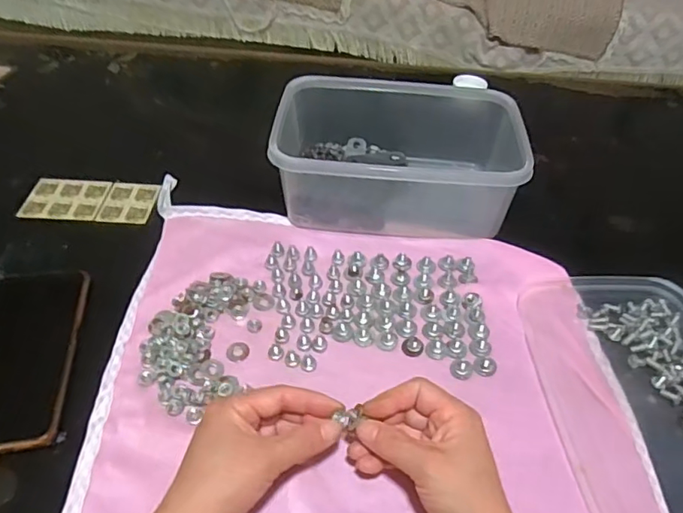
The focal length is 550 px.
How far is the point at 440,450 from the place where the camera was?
331 millimetres

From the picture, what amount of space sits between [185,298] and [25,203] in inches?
8.72

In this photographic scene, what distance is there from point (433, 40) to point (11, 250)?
3.048 ft

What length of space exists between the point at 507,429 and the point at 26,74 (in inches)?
28.87

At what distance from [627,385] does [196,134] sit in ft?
1.730

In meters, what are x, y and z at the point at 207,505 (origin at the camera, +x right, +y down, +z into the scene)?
(-0.075, 0.139, 0.312)

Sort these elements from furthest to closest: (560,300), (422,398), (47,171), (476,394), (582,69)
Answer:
(582,69), (47,171), (560,300), (476,394), (422,398)

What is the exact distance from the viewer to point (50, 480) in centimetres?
37.9

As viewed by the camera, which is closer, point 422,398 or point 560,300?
point 422,398

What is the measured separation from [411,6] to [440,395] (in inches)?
38.70

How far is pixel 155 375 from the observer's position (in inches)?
16.97

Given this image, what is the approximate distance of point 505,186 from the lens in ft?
1.639

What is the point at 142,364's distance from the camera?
0.439 metres

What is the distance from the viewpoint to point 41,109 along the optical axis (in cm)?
68.2

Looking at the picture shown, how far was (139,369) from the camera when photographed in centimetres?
43.6

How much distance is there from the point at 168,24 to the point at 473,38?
66.0 cm

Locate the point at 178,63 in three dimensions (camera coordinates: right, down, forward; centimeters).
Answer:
(-22.9, -27.1, 78.8)

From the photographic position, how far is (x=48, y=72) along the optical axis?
2.465ft

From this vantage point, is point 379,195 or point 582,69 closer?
point 379,195

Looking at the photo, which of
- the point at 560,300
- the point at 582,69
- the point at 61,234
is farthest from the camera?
the point at 582,69

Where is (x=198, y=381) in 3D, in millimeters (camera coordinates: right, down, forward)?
(-110, 96, 431)

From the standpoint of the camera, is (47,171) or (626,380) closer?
(626,380)

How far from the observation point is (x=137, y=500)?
372 millimetres
